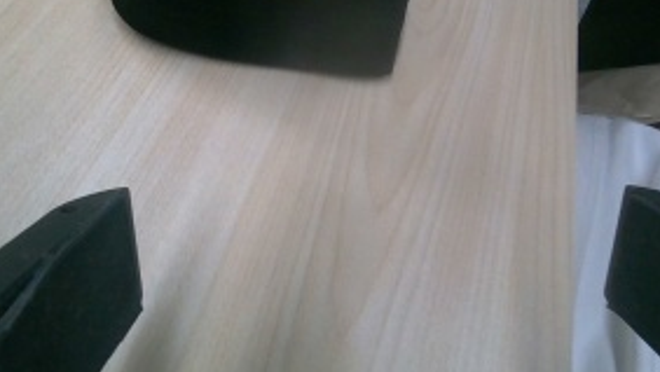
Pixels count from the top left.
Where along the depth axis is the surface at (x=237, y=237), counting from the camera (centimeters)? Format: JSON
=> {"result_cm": 14.0}
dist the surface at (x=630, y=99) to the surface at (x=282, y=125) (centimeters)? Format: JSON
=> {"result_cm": 27.9}
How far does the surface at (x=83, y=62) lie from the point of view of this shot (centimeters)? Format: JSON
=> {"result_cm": 14.9}
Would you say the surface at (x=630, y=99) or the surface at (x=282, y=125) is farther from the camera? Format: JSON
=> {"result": "surface at (x=630, y=99)"}
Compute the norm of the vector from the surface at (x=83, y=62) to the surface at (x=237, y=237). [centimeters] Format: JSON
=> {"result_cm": 7.1}
